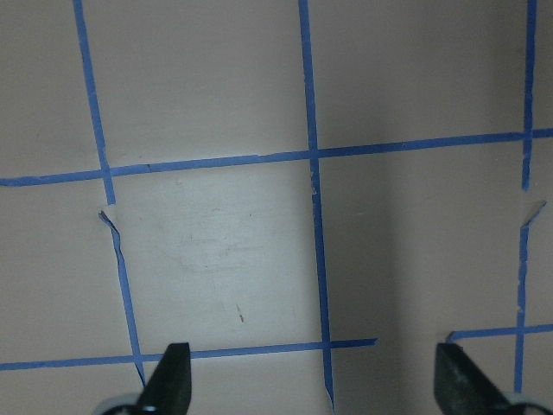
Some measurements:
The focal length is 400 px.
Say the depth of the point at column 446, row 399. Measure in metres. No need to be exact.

0.14 m

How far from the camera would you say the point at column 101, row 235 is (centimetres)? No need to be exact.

48 cm

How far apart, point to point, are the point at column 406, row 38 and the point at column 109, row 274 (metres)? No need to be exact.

0.44 m

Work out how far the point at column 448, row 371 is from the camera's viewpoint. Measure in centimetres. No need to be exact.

13 cm

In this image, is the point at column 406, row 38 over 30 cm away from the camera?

yes

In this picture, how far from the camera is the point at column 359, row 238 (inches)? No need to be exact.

19 in

